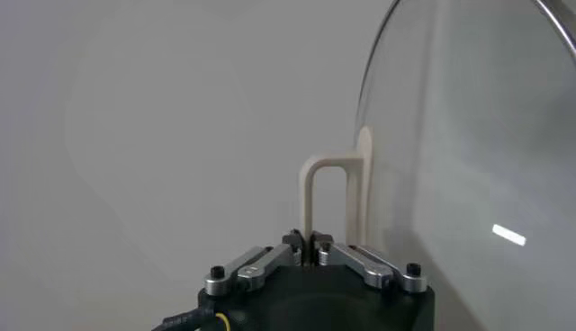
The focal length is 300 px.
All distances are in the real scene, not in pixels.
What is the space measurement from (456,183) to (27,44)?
0.74m

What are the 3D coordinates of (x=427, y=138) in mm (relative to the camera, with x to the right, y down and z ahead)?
(233, -50, 501)

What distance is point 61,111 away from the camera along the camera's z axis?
542 mm

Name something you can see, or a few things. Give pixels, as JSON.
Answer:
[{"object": "glass", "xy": [469, 153]}]

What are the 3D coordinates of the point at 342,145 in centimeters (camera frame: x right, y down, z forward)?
(9.6, -4.3, 55.3)

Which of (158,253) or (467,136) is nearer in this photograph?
(467,136)

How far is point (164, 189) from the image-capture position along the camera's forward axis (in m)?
0.59

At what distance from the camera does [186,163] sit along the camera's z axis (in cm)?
57.3

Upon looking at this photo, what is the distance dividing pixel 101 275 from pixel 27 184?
0.778 ft

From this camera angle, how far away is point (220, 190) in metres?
0.58

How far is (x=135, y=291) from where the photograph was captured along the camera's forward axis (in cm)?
65.3

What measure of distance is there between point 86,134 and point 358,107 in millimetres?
511

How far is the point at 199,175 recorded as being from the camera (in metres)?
0.58

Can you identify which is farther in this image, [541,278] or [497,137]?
[497,137]

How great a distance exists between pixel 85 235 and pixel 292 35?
1.902 feet

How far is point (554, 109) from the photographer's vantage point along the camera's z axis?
248mm

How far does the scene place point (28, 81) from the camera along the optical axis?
528 millimetres

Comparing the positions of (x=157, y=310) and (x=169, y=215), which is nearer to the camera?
(x=169, y=215)
